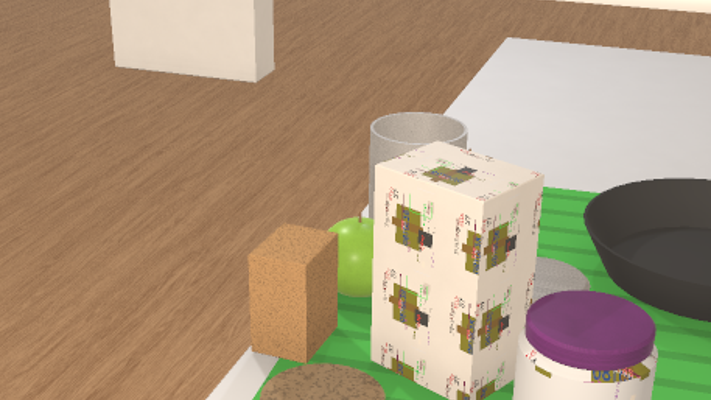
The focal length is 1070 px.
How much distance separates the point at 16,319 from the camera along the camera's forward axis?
2.340 m

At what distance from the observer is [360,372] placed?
81.2 centimetres

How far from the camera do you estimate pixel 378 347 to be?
0.824 metres

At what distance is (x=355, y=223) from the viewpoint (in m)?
0.913

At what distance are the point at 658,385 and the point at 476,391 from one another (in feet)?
0.478

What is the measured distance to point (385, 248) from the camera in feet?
2.585

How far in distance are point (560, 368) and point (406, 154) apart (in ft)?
0.688

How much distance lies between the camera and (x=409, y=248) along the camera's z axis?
770 mm

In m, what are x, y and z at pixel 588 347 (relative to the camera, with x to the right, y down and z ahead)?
(0.142, 0.090, 0.647)

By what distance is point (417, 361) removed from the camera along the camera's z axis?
2.618 ft

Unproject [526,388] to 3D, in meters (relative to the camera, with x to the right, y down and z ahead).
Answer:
(0.109, 0.120, 0.680)

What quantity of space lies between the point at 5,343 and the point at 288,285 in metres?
1.616

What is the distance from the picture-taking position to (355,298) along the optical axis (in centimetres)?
93.0
